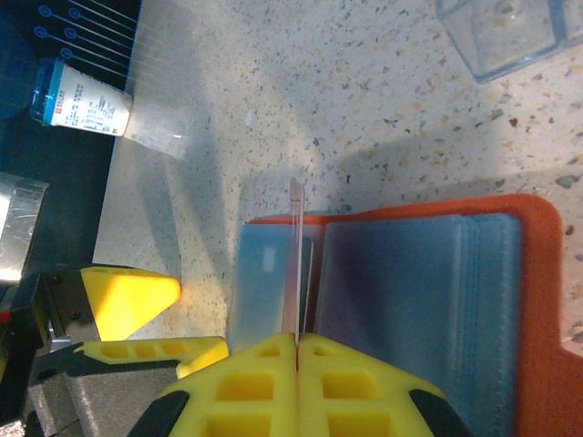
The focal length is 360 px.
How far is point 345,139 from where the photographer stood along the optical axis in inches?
5.70

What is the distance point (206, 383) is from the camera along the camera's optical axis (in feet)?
0.218

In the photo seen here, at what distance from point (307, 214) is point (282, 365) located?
8.9cm

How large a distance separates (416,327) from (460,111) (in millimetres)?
65

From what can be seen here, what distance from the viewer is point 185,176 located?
28.7 centimetres

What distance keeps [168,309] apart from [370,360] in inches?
8.94

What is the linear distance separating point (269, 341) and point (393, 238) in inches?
1.88

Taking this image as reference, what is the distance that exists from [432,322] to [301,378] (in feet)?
0.138

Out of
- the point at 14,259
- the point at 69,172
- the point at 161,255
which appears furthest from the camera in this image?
the point at 69,172

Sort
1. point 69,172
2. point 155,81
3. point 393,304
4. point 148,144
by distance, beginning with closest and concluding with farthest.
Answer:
point 393,304 < point 148,144 < point 155,81 < point 69,172

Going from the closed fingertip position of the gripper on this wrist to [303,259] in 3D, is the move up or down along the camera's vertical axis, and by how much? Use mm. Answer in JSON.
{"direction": "up", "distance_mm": 20}

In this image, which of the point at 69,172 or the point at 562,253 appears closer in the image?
the point at 562,253

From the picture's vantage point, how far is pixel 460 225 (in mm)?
90

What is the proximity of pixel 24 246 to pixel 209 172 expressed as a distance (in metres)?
0.126

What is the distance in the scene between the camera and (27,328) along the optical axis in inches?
6.61

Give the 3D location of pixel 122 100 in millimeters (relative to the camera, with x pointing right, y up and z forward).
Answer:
(-246, 175, 511)

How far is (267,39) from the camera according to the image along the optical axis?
0.216m

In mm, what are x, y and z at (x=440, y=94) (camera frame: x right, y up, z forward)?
(47, 41, 113)

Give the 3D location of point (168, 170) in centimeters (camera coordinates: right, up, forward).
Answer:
(-11.5, 4.7, 32.8)

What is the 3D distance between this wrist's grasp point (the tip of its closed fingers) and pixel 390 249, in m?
0.040

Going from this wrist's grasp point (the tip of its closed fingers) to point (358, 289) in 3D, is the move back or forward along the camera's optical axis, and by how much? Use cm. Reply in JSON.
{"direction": "forward", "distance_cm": 2.1}

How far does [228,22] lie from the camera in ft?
0.891

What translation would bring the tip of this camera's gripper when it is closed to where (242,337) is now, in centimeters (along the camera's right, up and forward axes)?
(-2.5, -2.0, 7.6)

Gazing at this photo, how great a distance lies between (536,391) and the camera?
78mm

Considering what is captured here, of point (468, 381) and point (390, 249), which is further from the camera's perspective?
point (390, 249)

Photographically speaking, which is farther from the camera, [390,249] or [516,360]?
[390,249]

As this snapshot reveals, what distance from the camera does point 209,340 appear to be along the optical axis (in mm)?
164
